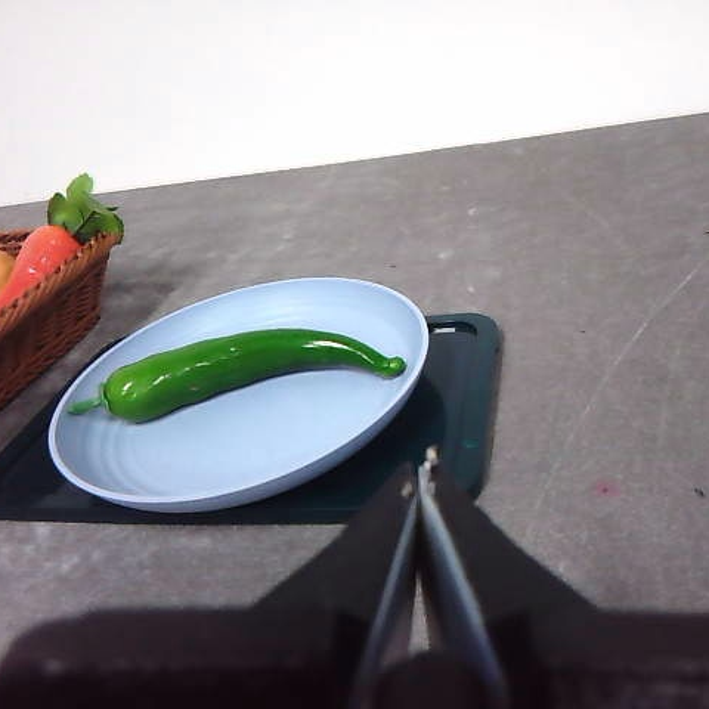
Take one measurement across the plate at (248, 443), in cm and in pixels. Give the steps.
Actual size: about 19.0 cm
Edge pixels: (54, 459), (428, 334)
Size in the image = sqrt((428 - 54)^2 + (459 - 334)^2) = 394 px
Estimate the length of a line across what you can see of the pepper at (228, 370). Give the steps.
Actual size: about 14.5 cm
Edge pixels: (100, 393), (367, 346)
Size in the image = sqrt((367 - 100)^2 + (393 - 346)^2) = 271 px
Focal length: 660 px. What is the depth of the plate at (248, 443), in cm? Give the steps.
Depth = focal length * actual size / size in the image = 660 * 19.0 / 394 = 31.8 cm
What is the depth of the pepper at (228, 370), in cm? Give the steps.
Depth = focal length * actual size / size in the image = 660 * 14.5 / 271 = 35.3 cm
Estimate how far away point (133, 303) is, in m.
0.528
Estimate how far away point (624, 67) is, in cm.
66.2
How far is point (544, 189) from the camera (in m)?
0.583
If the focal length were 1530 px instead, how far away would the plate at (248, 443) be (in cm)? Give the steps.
Depth = focal length * actual size / size in the image = 1530 * 19.0 / 394 = 73.8 cm
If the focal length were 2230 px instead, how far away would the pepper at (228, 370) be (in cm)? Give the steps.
Depth = focal length * actual size / size in the image = 2230 * 14.5 / 271 = 119.3 cm
